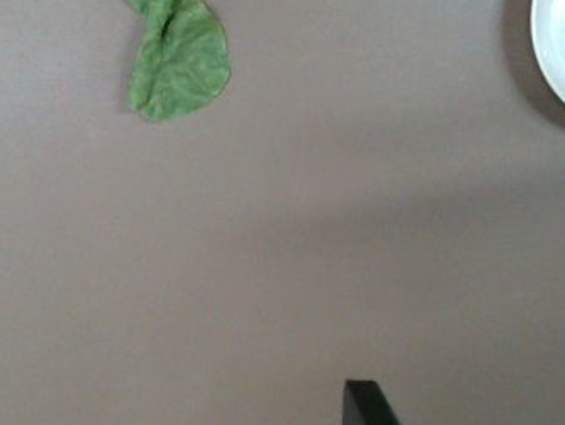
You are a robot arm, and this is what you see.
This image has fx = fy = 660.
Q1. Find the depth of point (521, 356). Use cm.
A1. About 65.4 centimetres

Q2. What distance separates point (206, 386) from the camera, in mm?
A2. About 619 millimetres

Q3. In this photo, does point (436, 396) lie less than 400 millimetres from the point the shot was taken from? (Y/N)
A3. N

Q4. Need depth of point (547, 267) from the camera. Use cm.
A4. About 64.0 centimetres

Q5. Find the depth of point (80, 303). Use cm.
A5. About 58.7 centimetres

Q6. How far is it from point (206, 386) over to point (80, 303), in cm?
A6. About 14.0 centimetres

